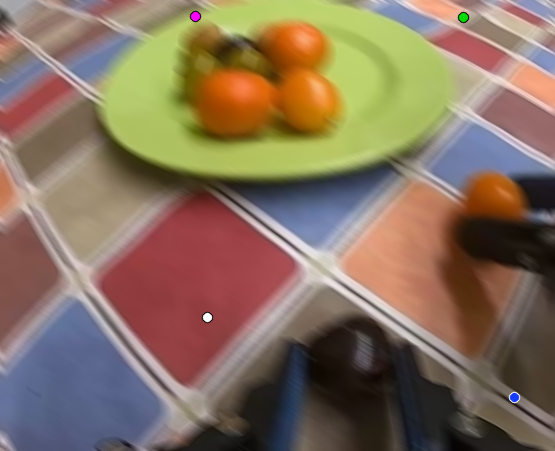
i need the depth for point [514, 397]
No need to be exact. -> Roughly 114 millimeters.
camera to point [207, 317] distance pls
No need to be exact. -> Roughly 143 millimeters.
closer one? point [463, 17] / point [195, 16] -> Point [195, 16].
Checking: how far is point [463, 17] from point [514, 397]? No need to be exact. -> Roughly 390 millimeters.
